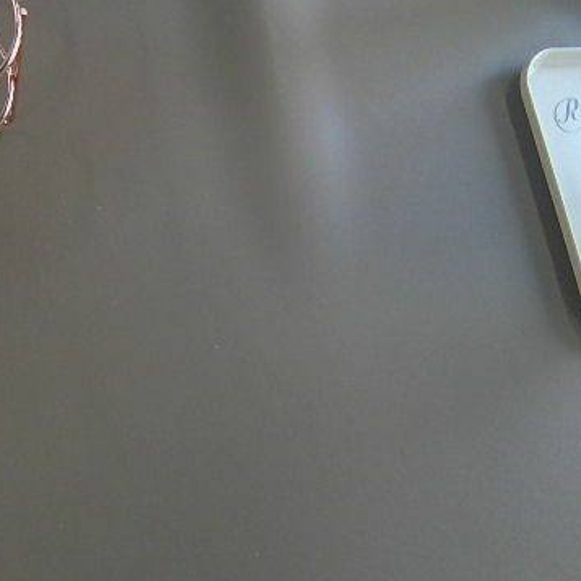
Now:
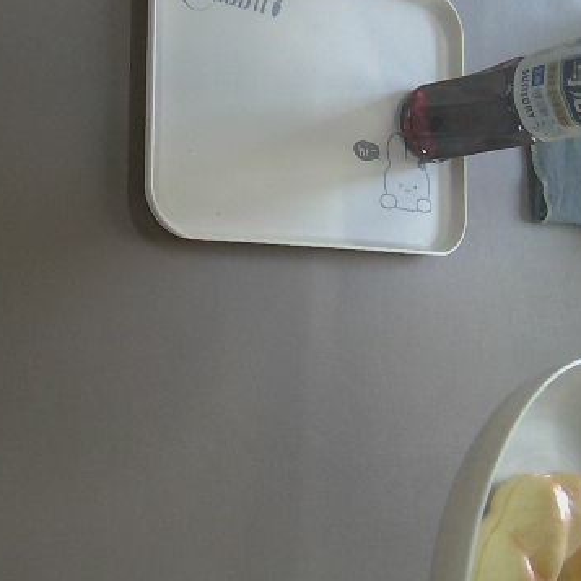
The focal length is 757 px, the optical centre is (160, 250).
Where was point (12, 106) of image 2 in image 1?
[454, 260]
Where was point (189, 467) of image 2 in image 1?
out of view
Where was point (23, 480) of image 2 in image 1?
out of view
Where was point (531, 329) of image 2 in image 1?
out of view
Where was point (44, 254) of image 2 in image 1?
[516, 384]
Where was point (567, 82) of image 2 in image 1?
out of view
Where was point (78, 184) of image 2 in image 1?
[525, 314]
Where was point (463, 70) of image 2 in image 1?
out of view
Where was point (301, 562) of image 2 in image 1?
out of view
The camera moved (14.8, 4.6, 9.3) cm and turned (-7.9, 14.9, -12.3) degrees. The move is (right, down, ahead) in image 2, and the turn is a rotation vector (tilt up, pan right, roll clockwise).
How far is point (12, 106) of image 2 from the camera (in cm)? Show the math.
Same point in image 1: (454, 260)
Lens distortion: small
Corrected for the turn = (454, 260) rotated by (7.9, -14.9, 12.3) degrees = (248, 197)
Disparity in x = 248 - 12 = 236 px
Pixels from centre = 248 - 160 = 88 px
Depth = (focal length · move right - pixels from centre · move ahead) / disparity = (757 · 14.8 - 88 · 9.3) / 236 = (11203.6 - 818.4) / 236 = 10385.2 / 236 = 44.0 cm
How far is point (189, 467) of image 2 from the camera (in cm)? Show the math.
Same point in image 1: out of view, so can't triangulate
Depth ≈ 48.8 cm
